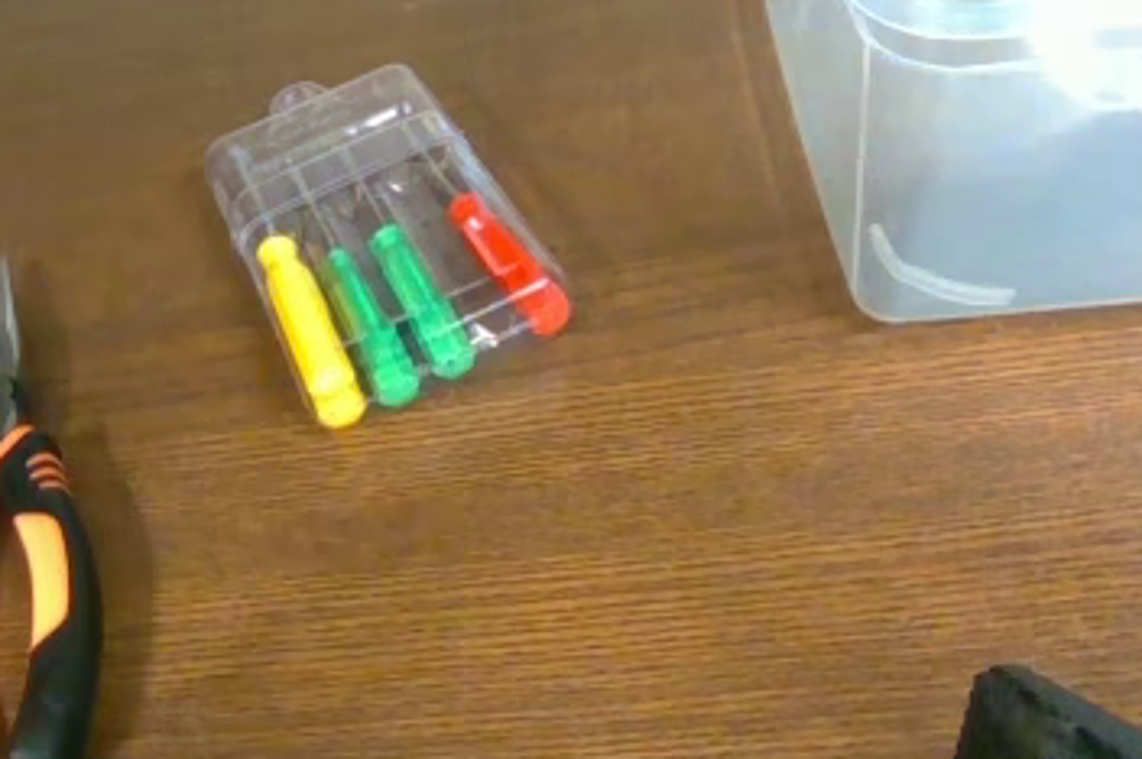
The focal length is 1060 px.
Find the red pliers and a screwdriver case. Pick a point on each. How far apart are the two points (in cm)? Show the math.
Red pliers: at (4, 465), depth ≈ 25.8 cm
Screwdriver case: at (410, 277), depth ≈ 28.2 cm
Offset in the image plane ≈ 11.0 cm
Depth offset = 28.2 − 25.8 = 2.4 cm
Straight-line distance = √(offset in the image plane² + depth offset²) = √(11.0² + 2.4²) = 11.3 cm
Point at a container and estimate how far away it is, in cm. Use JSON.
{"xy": [1043, 30], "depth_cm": 18.0}
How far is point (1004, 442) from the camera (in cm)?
23.2
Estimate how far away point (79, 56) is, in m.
0.401
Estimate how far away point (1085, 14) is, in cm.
17.9
